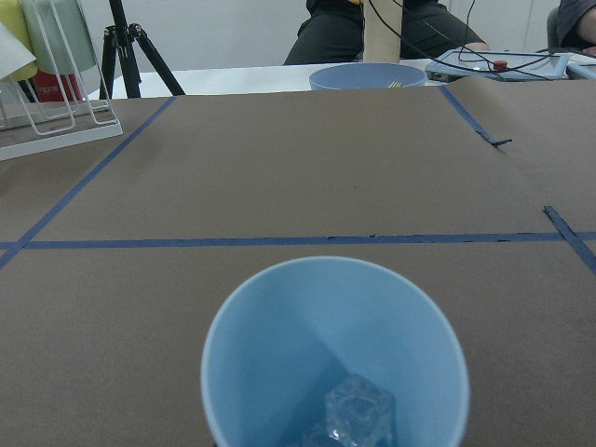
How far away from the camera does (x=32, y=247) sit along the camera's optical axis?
1.075 ft

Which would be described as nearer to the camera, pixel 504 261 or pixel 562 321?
pixel 562 321

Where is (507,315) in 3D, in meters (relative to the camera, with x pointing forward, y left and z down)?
(0.241, -0.117, 0.050)

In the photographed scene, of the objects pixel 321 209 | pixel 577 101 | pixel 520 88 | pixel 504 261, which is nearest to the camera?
pixel 504 261

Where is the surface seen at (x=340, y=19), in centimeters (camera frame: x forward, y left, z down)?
(138.2, -13.4, -66.0)

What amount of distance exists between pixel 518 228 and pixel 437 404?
0.23 metres

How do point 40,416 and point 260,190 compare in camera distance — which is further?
point 260,190

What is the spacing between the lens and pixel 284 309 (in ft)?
0.49

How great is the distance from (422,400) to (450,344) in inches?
1.11

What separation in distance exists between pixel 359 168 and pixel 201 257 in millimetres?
184

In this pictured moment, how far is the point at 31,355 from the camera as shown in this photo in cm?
23.6

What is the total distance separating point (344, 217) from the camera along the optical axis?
33.8 cm

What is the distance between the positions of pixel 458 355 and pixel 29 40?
58.1 cm

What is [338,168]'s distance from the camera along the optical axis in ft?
1.36

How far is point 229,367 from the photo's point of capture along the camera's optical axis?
0.14m

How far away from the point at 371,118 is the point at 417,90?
136 millimetres

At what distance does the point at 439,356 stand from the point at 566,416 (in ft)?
0.36

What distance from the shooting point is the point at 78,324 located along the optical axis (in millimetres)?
255

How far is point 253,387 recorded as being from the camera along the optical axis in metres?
0.15

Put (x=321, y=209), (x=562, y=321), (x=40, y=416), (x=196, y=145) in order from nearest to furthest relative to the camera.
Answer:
(x=40, y=416)
(x=562, y=321)
(x=321, y=209)
(x=196, y=145)

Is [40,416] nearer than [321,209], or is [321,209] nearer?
[40,416]

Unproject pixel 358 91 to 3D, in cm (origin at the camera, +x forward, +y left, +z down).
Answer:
(63.2, -8.7, -19.6)

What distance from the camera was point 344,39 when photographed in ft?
4.43
